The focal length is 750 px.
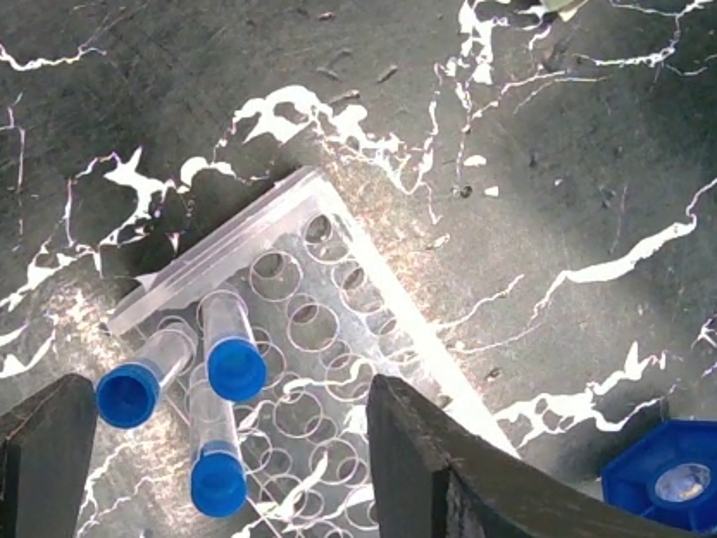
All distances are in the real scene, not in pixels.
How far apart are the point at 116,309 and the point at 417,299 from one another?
0.10 metres

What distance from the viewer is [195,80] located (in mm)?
234

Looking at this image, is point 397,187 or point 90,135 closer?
point 90,135

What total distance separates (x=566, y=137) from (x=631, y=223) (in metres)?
0.04

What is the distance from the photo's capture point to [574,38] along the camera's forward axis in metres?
0.26

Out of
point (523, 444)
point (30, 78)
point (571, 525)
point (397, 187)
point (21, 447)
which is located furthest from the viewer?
point (523, 444)

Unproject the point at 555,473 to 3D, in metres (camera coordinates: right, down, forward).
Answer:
(0.070, 0.074, 0.278)

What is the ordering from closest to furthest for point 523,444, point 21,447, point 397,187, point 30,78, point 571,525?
point 571,525 < point 21,447 < point 30,78 < point 397,187 < point 523,444

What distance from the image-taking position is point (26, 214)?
0.23 metres

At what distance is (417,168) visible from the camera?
0.25 meters

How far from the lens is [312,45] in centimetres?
23.9

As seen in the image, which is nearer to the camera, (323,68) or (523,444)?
(323,68)

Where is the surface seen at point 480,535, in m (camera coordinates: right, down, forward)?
(0.012, 0.027, 0.075)

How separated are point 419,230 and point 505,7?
7.6 cm

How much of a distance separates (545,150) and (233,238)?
0.11 m

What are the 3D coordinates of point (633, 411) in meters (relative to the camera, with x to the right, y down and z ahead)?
(0.098, 0.052, 0.280)

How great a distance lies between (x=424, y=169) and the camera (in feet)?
0.83

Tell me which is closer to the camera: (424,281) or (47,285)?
(47,285)

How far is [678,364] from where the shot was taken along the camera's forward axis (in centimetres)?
28.1

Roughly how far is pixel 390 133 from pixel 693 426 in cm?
14.8

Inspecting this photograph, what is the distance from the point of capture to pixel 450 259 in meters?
0.26

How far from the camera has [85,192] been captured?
0.758 ft
